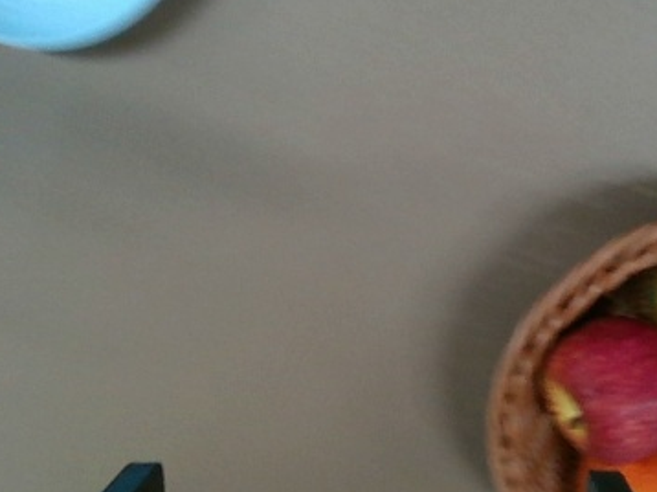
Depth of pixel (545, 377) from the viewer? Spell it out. Three hundred sixty-one millimetres.
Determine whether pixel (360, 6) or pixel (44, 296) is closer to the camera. Pixel (360, 6).
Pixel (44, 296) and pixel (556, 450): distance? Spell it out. Three hundred thirty-three millimetres.
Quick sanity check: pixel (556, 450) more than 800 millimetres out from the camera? No.
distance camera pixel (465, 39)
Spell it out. Three hundred seventy-five millimetres.
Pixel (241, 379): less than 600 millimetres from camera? Yes.
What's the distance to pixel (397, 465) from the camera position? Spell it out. Four hundred sixty-one millimetres.
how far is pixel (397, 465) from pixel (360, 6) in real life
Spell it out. Two hundred eighty-four millimetres.
